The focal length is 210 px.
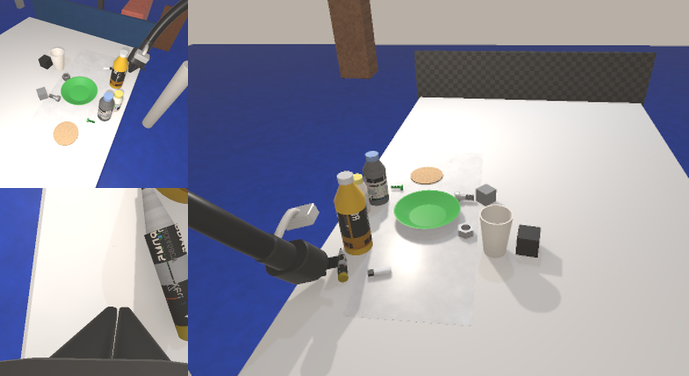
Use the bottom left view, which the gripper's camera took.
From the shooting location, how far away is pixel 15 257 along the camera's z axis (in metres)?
0.740

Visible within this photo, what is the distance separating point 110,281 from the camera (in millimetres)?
115

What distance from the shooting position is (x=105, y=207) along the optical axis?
0.112 m

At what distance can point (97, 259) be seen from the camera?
0.114 metres

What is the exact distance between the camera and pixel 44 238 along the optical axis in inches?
4.34
